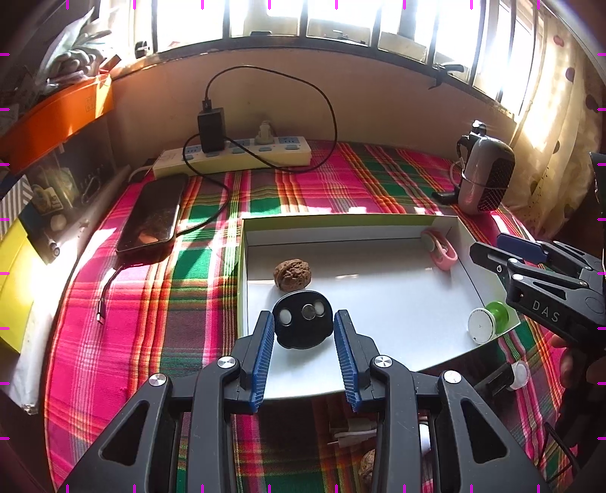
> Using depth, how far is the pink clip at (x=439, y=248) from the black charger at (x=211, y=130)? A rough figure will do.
In the real scene, the pink clip at (x=439, y=248) and the black charger at (x=211, y=130) are separated by 0.34 m, point to point.
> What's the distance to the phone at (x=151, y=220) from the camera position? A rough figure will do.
The distance from the camera to the phone at (x=151, y=220) is 0.23 m.
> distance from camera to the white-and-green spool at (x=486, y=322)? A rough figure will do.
From the viewpoint of this photo, the white-and-green spool at (x=486, y=322) is 0.15 m away.
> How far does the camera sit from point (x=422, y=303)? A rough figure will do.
The depth of point (x=422, y=303) is 0.19 m.
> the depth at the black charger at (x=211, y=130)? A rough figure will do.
The distance between the lens and the black charger at (x=211, y=130) is 0.30 m.
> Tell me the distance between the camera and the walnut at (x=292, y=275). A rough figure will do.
From where the picture was taken, the walnut at (x=292, y=275) is about 0.18 m away.
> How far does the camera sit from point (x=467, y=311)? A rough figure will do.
Relative to the camera, point (x=467, y=311) sits at a depth of 0.19 m.
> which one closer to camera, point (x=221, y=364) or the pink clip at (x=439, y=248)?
Comparing point (x=221, y=364) and the pink clip at (x=439, y=248), the smaller distance from the camera belongs to point (x=221, y=364).
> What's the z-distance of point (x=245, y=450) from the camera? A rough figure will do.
The camera sees point (x=245, y=450) at a depth of 0.11 m.
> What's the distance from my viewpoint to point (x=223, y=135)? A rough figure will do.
The camera sees point (x=223, y=135) at a depth of 0.31 m.
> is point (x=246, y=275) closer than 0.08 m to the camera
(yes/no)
no
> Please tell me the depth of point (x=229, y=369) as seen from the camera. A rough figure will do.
The camera sees point (x=229, y=369) at a depth of 0.07 m.
